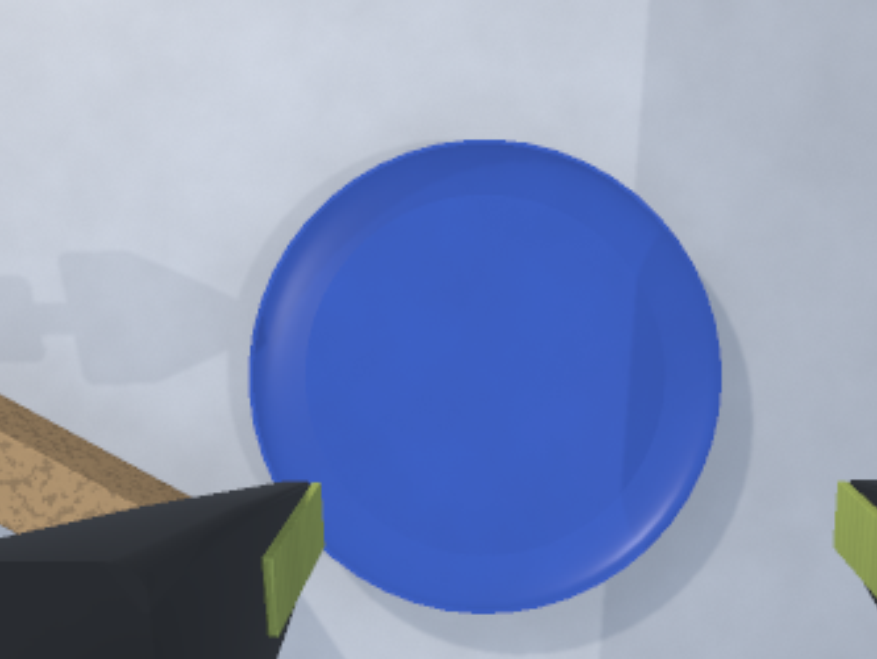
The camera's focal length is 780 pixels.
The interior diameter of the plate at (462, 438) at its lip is 17.8 centimeters.
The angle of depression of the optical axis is 86 deg.
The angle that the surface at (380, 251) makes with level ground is 0 deg.
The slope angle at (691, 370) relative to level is 27 deg.
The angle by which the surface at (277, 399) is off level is 28 deg.
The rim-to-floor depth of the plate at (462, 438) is 1.0 centimeters.
